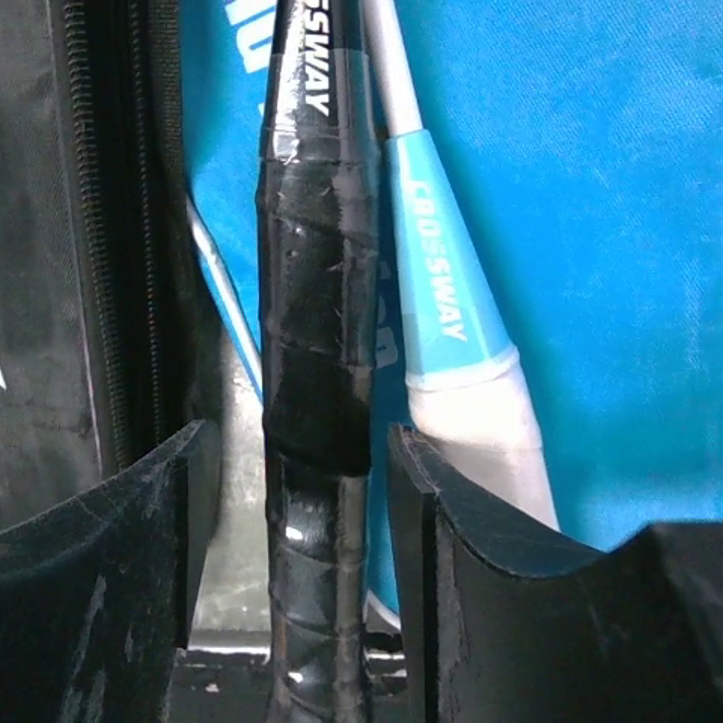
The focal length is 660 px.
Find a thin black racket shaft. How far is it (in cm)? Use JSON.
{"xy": [318, 179], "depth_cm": 12.0}
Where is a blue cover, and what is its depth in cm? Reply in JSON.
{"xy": [580, 91], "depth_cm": 12.7}
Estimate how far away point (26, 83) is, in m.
0.138
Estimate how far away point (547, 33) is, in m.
0.125
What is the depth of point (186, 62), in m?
0.140
